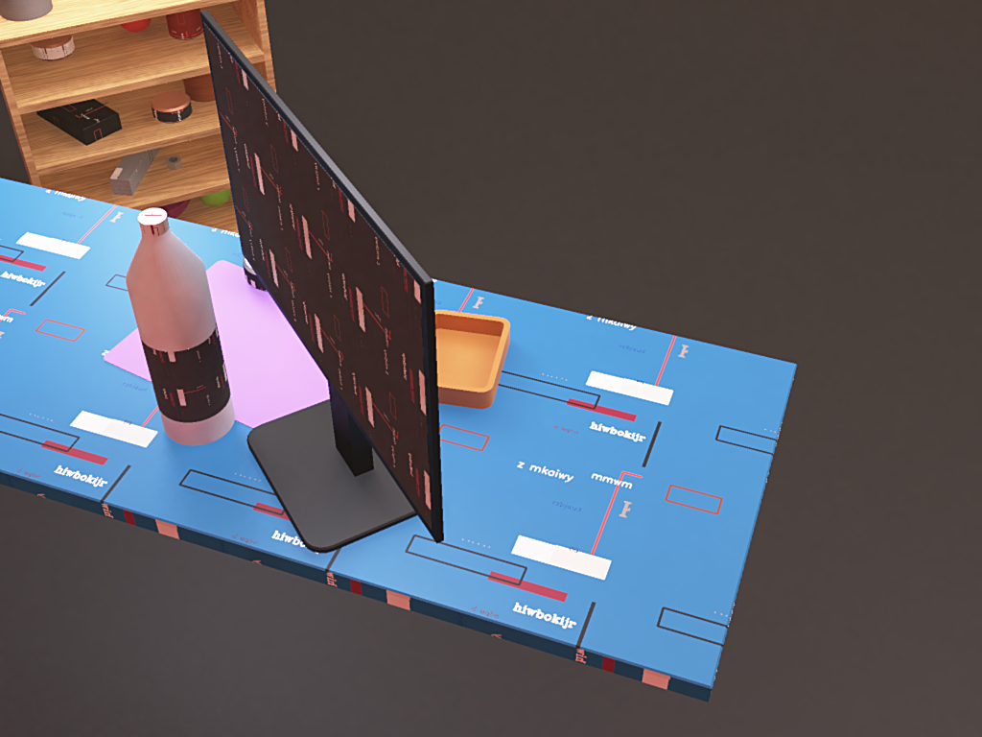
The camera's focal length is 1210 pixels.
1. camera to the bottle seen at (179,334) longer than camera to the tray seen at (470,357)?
No
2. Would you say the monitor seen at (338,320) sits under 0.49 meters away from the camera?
No
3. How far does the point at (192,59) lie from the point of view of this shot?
~2.54 meters
